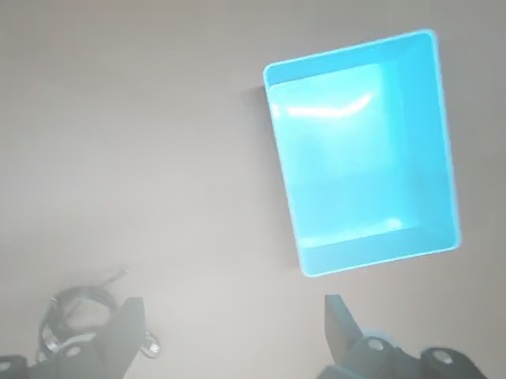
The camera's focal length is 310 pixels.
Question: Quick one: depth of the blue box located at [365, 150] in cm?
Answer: 53.9 centimeters

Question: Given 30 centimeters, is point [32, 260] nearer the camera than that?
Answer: no

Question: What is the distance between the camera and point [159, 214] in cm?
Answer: 56.1 centimeters

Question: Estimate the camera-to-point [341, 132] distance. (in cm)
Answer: 53.5 centimeters

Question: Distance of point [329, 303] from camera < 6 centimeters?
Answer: no

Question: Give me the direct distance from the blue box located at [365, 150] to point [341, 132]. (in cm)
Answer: 5.4 centimeters

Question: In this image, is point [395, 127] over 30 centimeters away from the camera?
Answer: yes

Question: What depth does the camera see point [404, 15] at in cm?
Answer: 50.6 centimeters

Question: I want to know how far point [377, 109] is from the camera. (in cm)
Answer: 52.9 centimeters

